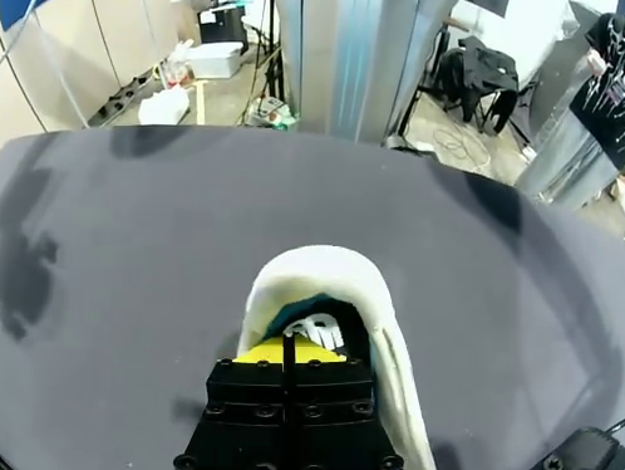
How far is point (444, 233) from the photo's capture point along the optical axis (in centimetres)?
23.4

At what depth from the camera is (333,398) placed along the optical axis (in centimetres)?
6.5

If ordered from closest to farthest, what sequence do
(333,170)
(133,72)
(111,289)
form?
(111,289), (333,170), (133,72)

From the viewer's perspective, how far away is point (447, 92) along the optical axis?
5.557 ft

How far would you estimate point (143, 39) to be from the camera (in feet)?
5.038

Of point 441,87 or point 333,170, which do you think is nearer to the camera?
point 333,170

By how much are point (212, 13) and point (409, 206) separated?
2.342m

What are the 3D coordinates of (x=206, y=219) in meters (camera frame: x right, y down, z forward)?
(-0.095, -0.014, 0.224)

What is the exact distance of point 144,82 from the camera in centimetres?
180.3

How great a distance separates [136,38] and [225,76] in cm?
99.3

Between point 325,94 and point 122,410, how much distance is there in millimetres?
627

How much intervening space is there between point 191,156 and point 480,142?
2031 mm

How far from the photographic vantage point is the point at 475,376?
16.6 centimetres

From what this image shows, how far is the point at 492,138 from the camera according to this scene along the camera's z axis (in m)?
1.669

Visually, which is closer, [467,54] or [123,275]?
[123,275]

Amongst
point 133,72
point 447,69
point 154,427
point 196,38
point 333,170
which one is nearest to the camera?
point 154,427

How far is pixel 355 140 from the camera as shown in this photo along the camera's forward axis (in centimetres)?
60.8

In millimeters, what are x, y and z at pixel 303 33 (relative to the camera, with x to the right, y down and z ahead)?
(-10, -435, 454)

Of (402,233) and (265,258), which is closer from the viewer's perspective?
(265,258)

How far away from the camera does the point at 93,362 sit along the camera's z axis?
14.6 centimetres

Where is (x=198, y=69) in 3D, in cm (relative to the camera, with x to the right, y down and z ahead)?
(-90.0, -135.8, 171.8)

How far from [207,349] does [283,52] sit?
0.636 meters

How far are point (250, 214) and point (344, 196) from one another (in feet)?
0.290
